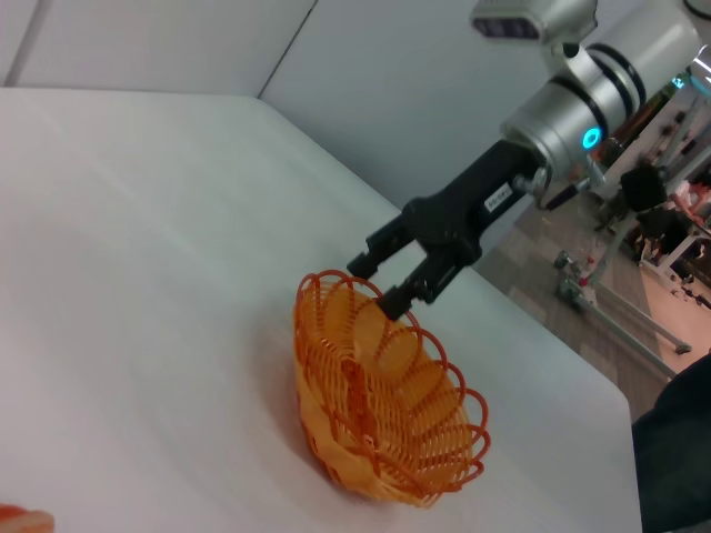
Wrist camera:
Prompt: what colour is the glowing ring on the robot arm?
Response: The glowing ring is light blue.

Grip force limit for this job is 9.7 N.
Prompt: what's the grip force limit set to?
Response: The grip force limit is 9.7 N.

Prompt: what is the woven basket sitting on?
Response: It's sitting on the white table.

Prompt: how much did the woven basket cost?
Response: I can't tell the basket's price from a photo.

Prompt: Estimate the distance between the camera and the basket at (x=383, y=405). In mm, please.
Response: 440

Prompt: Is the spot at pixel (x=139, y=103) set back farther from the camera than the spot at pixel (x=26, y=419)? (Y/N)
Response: Y.

